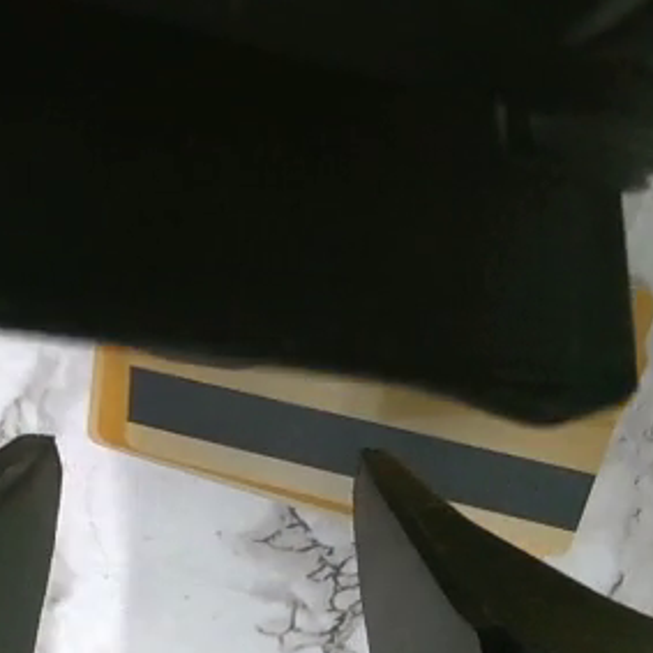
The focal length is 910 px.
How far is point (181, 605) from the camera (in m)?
0.200
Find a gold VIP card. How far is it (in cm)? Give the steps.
Position in the image: (280, 432)
Opposite edges: (91, 422), (592, 483)
Size in the image = √((592 − 91)² + (483 − 422)²) = 505 px
Physical size ≈ 9.5 cm
Distance from the camera = focal length × physical size ÷ size in the image = 910 × 9.5 ÷ 505 = 17.1 cm
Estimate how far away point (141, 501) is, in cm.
19.0
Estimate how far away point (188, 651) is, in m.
0.207
